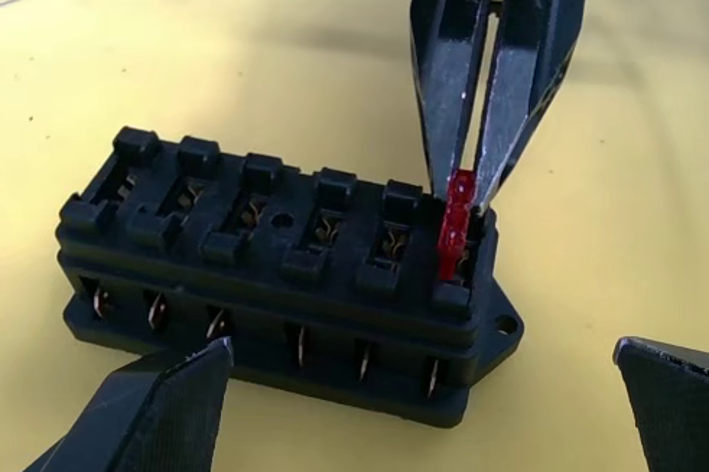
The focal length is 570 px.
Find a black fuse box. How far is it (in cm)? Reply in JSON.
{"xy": [194, 243], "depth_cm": 12.0}
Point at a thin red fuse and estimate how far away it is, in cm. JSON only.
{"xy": [451, 246], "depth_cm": 11.1}
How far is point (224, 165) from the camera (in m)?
0.133
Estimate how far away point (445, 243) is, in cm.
11.2
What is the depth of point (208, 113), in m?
0.181
